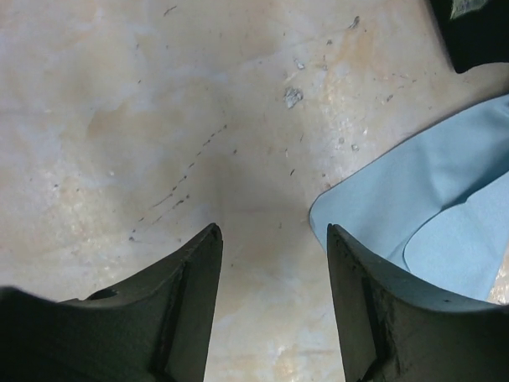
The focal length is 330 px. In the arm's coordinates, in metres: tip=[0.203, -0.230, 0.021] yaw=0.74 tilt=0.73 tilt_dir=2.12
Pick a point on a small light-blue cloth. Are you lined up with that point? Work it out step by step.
Small light-blue cloth: pixel (433, 206)
Spot straight below the gripper: (271, 227)
Error right in the picture ≈ 0.086 m
Error up in the picture ≈ 0.007 m
Picture right, in the arm's axes = (cos(yaw), sin(yaw)) = (cos(0.74), sin(0.74)) = (0.738, 0.674)
Picture up, in the arm's axes = (-sin(yaw), cos(yaw)) = (-0.674, 0.738)
Move = error right × picture right + error up × picture up = 0.086 × (0.738, 0.674) + 0.007 × (-0.674, 0.738) = (0.059, 0.063) m
Goal = tip + move = (0.203, -0.230) + (0.059, 0.063) = (0.262, -0.167) m
Distance to move = √(0.059² + 0.063²) = 0.086 m
Lined up (within 0.02 m)? 0.086 ≥ 0.02, so no
